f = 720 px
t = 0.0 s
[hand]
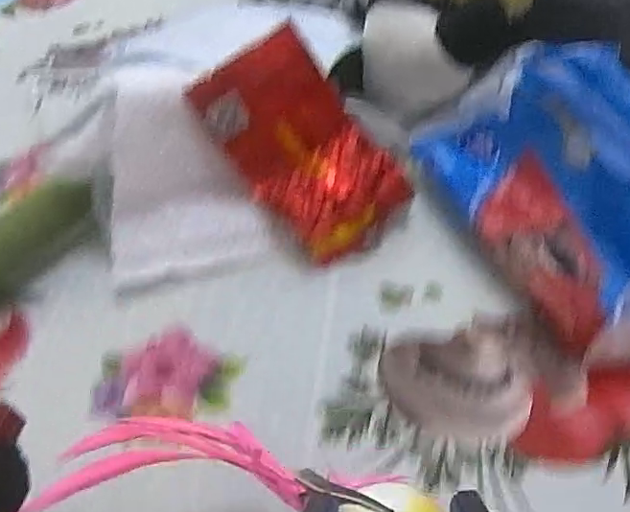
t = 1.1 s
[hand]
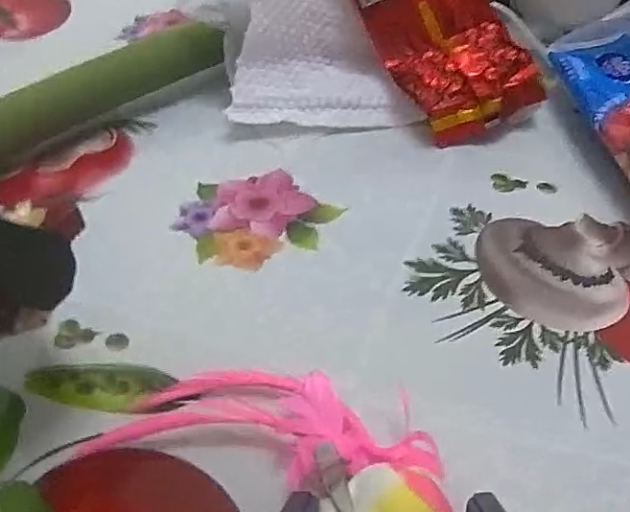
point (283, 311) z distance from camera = 22.7 cm
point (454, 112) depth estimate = 28.2 cm
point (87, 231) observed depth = 26.1 cm
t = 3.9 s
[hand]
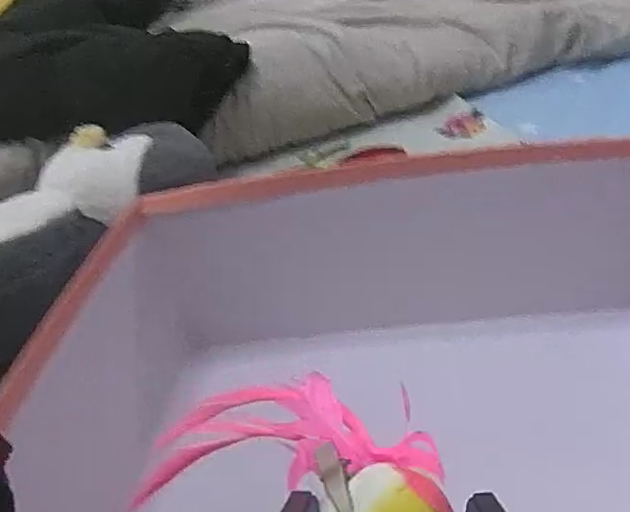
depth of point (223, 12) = 98.6 cm
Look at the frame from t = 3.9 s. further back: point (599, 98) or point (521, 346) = point (599, 98)
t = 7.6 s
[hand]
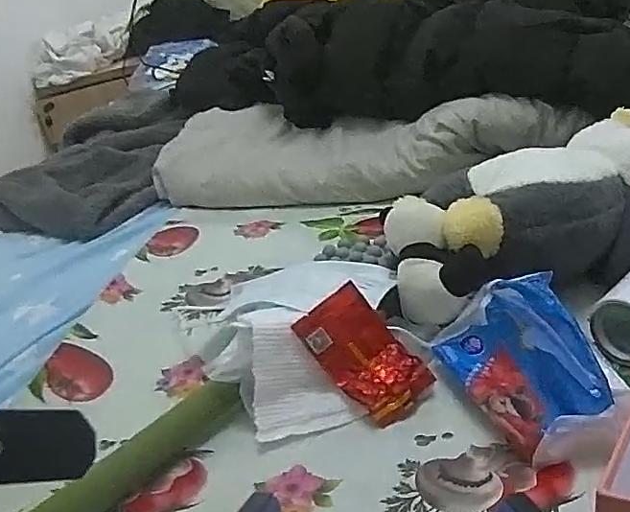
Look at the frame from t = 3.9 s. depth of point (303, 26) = 76.9 cm
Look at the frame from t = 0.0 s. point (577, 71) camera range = 28.0 cm
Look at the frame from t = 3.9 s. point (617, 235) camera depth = 38.6 cm
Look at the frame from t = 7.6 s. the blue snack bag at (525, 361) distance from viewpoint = 47.6 cm
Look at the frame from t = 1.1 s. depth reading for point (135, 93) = 31.4 cm
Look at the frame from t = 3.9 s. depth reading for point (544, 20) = 77.8 cm
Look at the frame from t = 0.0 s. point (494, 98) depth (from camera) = 30.6 cm
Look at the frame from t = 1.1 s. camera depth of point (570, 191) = 26.6 cm
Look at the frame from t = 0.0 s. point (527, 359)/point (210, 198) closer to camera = point (527, 359)
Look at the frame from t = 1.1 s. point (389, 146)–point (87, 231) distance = 12.5 cm
